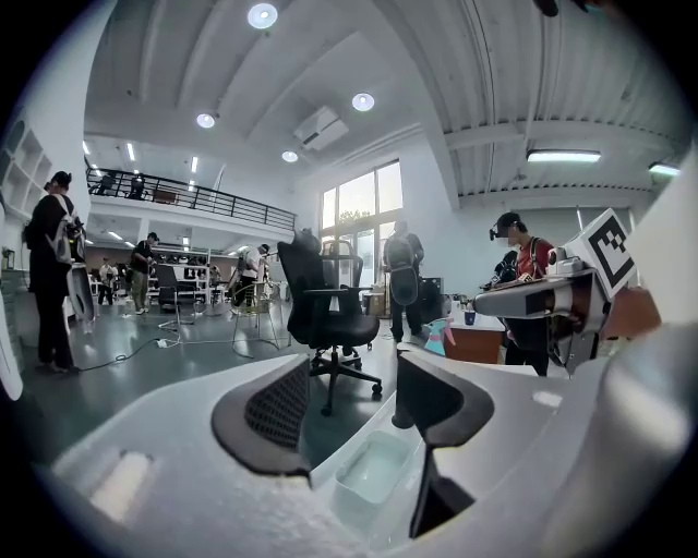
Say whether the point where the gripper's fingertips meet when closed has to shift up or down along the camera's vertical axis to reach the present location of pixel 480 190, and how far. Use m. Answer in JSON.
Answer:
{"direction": "up", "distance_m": 1.784}

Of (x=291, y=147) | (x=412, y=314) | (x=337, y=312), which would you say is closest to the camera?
(x=337, y=312)

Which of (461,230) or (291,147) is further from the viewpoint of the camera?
(291,147)

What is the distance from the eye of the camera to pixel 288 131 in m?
3.986

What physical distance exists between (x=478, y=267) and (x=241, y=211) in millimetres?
6706

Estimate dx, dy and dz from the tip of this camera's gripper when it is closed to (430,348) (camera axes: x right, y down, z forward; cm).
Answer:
(21.4, 15.1, 30.6)

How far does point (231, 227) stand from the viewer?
4150 millimetres

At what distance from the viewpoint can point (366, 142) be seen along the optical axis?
3.982m

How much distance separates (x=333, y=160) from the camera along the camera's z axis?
4.676 metres

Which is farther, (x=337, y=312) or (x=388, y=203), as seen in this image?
(x=388, y=203)

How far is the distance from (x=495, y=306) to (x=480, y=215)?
3880 mm

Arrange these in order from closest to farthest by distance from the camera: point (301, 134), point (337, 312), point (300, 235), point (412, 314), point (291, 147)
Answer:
point (300, 235), point (337, 312), point (412, 314), point (301, 134), point (291, 147)

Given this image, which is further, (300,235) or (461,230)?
(461,230)

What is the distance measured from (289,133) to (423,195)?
14.913ft

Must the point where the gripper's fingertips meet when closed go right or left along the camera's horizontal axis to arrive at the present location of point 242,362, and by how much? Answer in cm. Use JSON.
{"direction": "left", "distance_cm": 103.1}

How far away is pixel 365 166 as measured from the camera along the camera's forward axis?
4.633m

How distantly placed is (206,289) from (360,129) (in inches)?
258.32

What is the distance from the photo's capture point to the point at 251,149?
14.143 feet

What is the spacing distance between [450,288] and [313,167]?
226.28 inches

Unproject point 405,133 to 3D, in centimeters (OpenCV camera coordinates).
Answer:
(144.9, -383.7, 349.8)

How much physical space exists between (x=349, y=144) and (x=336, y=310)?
5.192 meters

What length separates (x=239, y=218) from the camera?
4279 millimetres

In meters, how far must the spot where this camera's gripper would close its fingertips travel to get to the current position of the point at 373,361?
1.576

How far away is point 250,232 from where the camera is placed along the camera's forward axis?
4.597 m

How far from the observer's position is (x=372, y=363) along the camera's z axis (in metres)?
1.422

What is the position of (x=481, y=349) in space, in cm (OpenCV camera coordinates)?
(86.6, 49.1, 87.5)

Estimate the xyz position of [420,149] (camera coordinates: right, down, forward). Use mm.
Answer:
(1795, -3279, 3481)
